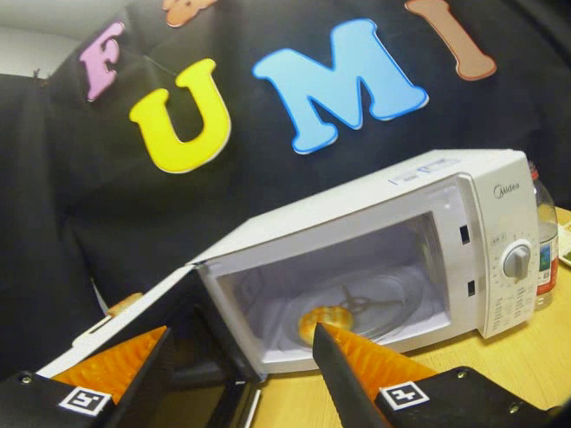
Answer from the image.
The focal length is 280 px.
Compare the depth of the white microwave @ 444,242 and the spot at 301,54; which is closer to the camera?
That would be the white microwave @ 444,242.
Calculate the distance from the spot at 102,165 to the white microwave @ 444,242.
That's roughly 0.88m.
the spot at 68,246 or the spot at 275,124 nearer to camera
The spot at 275,124 sits closer.
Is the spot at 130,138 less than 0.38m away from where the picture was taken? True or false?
false
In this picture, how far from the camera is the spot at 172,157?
It's about 0.68m away.
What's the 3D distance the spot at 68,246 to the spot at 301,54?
It's about 0.95m.
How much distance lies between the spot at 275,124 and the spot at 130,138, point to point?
Roughly 0.42m in a straight line.
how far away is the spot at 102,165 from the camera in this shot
Depth: 0.72m.
